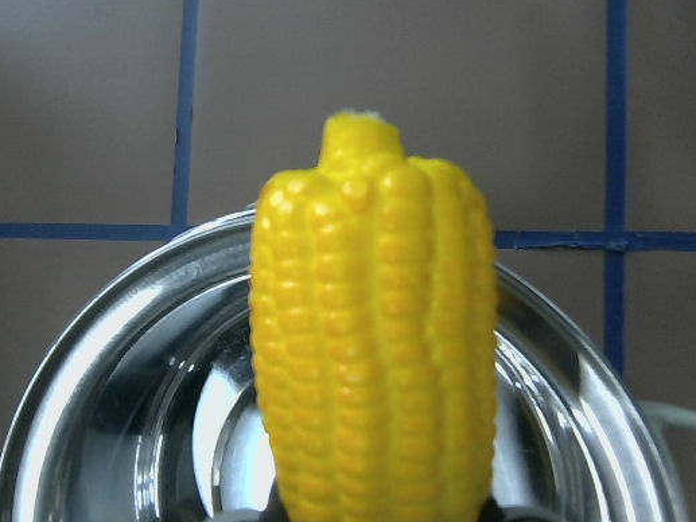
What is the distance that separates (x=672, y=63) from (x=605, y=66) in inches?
1.33

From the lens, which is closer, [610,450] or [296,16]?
[610,450]

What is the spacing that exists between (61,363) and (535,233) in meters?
0.241

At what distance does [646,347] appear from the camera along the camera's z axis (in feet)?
1.074

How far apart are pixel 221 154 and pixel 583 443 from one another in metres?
0.252

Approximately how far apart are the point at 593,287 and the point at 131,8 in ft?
1.050

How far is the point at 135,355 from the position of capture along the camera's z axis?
24.8 centimetres

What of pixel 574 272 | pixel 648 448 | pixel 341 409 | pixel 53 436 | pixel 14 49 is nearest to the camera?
pixel 341 409

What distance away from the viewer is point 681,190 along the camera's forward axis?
13.06 inches

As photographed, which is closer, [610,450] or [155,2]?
[610,450]

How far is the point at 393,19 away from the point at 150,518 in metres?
0.294

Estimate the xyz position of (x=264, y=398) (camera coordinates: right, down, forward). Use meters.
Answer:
(-0.018, 0.030, 0.135)

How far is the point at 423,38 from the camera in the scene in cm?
35.8

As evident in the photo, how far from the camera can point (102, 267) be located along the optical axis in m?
0.374

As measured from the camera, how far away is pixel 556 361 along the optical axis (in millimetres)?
212

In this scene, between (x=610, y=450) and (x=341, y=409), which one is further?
(x=610, y=450)

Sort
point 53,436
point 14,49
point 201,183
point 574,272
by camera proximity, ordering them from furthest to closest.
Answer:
1. point 14,49
2. point 201,183
3. point 574,272
4. point 53,436

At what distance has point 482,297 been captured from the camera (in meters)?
0.131

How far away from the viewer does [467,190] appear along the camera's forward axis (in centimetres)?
13.1

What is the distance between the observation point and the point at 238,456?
12.22 inches

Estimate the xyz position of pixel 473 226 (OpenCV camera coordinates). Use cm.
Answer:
(2.6, -0.7, 13.0)

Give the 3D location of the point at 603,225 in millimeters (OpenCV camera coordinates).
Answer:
(135, -19, 336)

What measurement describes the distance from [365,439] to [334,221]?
0.142 feet
